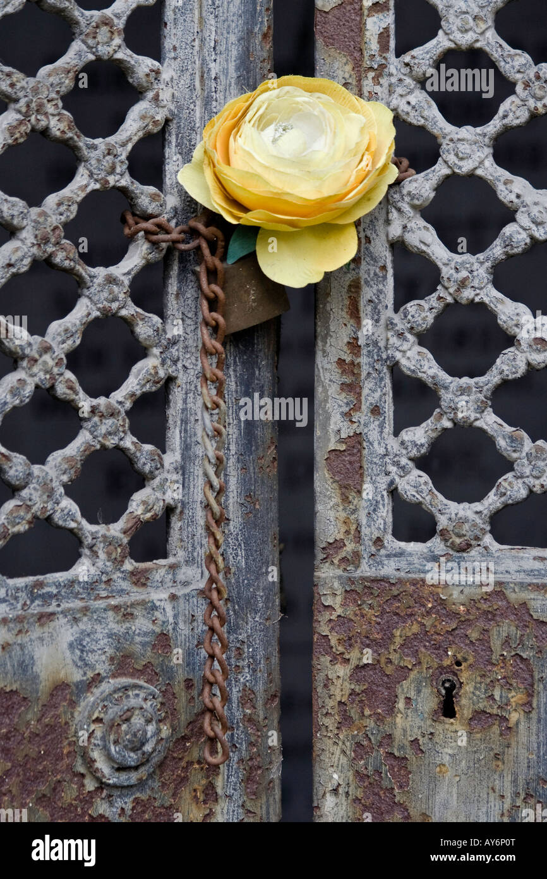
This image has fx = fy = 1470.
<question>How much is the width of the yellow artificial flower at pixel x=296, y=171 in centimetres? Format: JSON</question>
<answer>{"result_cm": 8.8}</answer>
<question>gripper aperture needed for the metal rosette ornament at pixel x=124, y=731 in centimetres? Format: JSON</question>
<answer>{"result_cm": 4.6}</answer>
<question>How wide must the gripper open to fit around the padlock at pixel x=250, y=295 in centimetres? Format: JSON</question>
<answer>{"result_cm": 3.3}</answer>
